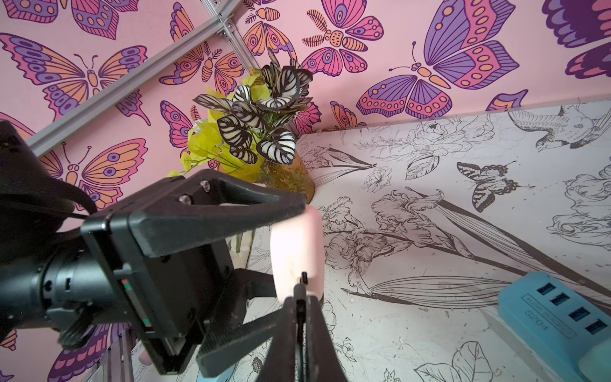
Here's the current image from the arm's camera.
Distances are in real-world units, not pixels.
point (145, 109) distance from point (361, 51):
53 centimeters
distance camera to point (361, 51):
47 centimeters
which nearer point (433, 294) vs point (130, 118):
Point (433, 294)
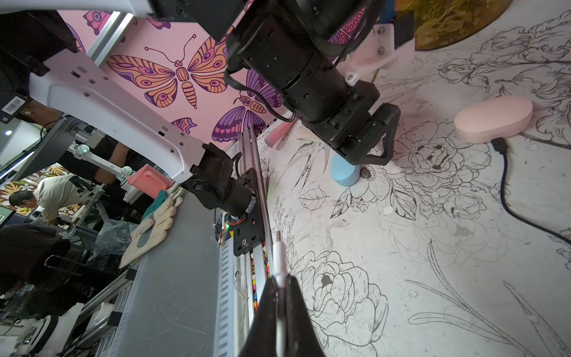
the white charging plug at (279, 256) distance from point (497, 256):
21 centimeters
distance camera to the white charging plug at (279, 256):
10 centimeters
which nearer point (388, 81) vs point (73, 77):
Point (73, 77)
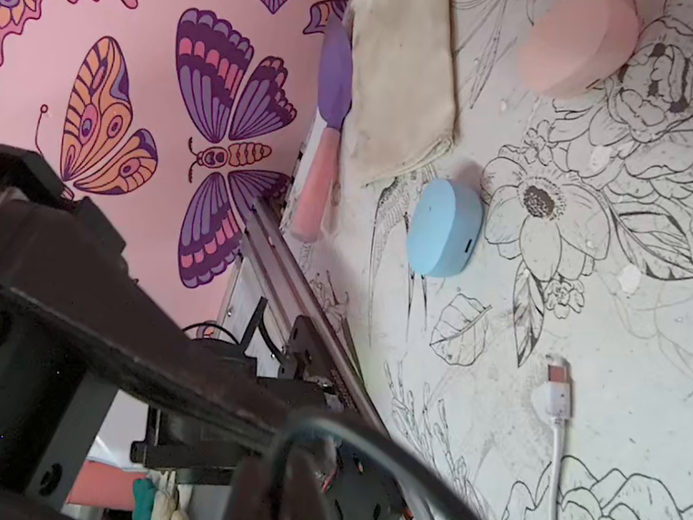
the cloth glove at (404, 59) distance from the light-blue rounded case at (445, 226):
15 centimeters
distance camera to the light-blue rounded case at (445, 226):
38 centimeters
which nearer point (22, 208) vs the pink rounded case at (579, 54):
Point (22, 208)
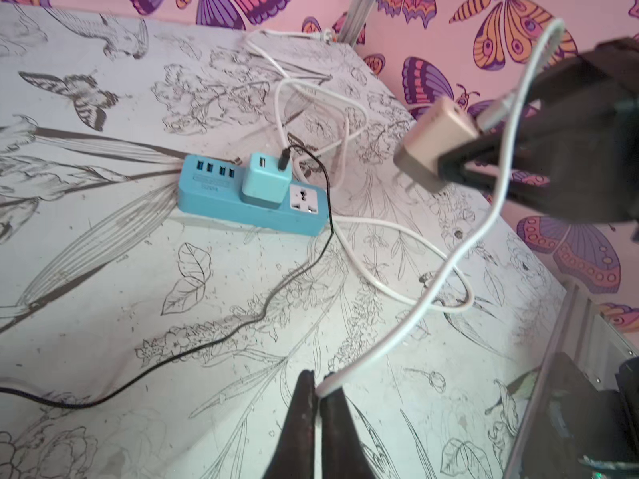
the table at (74, 249) distance from the teal adapter at (266, 179):
16 centimeters
distance camera to the strip at (206, 194):
26 centimeters
which nearer the teal adapter at (266, 179) vs point (613, 161):
Point (613, 161)
